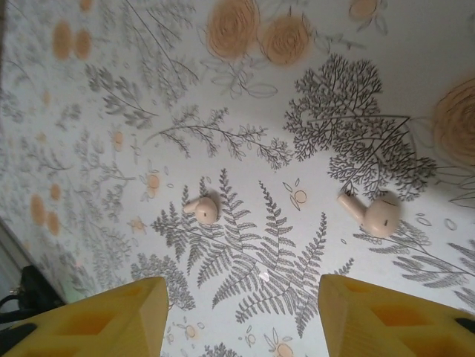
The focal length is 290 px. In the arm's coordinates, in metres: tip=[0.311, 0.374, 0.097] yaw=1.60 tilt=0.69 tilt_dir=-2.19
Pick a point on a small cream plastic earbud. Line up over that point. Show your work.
Small cream plastic earbud: pixel (203, 207)
Spot straight below the gripper: (323, 235)
Offset right in the image ≈ -0.077 m
Offset up in the image ≈ 0.012 m
Image right, in the arm's axes = (cos(yaw), sin(yaw)) = (cos(1.60), sin(1.60)) = (-0.029, 1.000)
Image up, in the arm's axes = (-sin(yaw), cos(yaw)) = (-1.000, -0.029)
Move = offset right × image right + offset up × image up = -0.077 × (-0.029, 1.000) + 0.012 × (-1.000, -0.029) = (-0.010, -0.077) m
Target = tip + move = (0.311, 0.374) + (-0.010, -0.077) = (0.301, 0.297) m
Length of the move = √((-0.010)² + (-0.077)²) = 0.078 m
Lined up to begin with (within 0.02 m)? 0.078 ≥ 0.02, so no
